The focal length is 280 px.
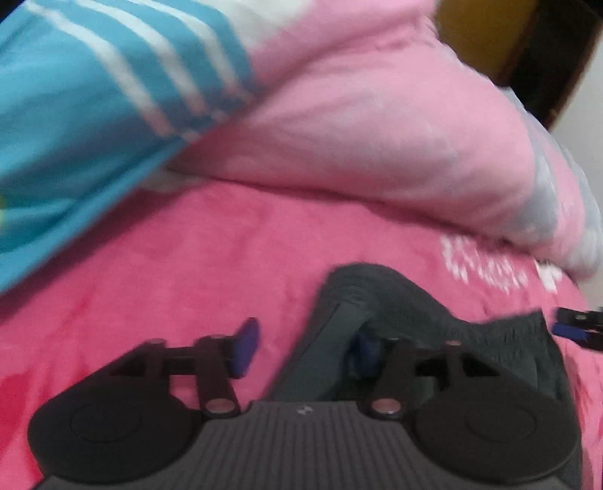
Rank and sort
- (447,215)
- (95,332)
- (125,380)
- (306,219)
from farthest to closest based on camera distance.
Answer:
(447,215)
(306,219)
(95,332)
(125,380)

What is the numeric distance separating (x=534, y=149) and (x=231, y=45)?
0.354 m

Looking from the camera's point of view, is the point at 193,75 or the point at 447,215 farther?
the point at 447,215

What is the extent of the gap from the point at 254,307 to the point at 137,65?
6.18 inches

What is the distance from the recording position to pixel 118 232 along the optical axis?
16.0 cm

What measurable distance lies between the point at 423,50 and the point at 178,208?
0.316m

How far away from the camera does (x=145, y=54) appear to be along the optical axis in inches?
4.14

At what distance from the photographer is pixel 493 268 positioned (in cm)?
26.9

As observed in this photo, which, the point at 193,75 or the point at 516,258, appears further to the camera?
the point at 516,258

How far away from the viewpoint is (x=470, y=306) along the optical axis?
21.7 centimetres

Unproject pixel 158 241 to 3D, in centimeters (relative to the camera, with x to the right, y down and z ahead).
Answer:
(-9.4, -1.0, 16.6)

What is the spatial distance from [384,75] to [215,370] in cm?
26.0

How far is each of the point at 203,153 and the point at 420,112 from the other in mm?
197

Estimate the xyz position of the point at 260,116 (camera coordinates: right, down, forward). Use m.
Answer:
(-0.035, -0.114, 0.207)

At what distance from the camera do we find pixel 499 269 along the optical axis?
272 millimetres

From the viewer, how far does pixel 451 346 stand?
0.089 meters

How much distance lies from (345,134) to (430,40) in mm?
260

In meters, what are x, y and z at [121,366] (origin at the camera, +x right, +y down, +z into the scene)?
(-0.059, 0.036, 0.073)

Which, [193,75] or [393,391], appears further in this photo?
[193,75]

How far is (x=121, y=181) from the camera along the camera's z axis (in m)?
0.145

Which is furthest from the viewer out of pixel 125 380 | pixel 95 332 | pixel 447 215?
pixel 447 215

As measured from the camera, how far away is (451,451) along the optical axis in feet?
0.131

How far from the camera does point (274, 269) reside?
0.594 ft
